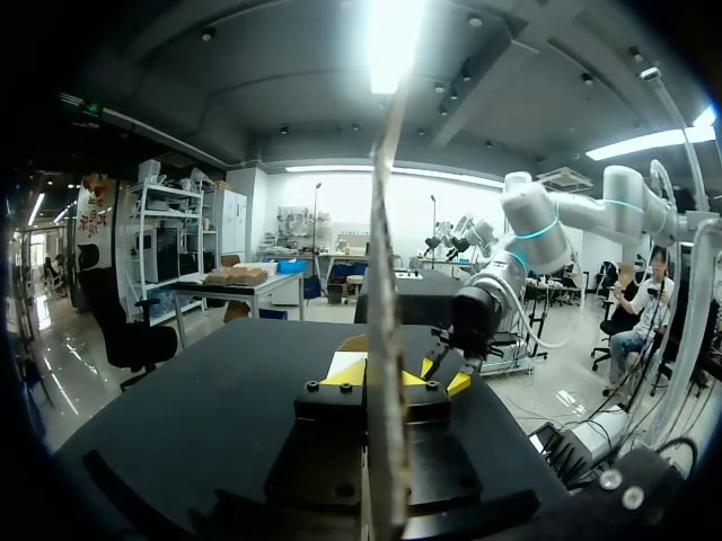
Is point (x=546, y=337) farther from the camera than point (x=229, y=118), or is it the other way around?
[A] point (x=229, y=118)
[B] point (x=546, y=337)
A

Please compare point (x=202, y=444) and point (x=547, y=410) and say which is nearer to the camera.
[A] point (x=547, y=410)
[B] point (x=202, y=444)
B

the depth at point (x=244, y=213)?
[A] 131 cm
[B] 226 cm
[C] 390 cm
C

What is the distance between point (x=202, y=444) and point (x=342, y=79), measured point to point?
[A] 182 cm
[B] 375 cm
B

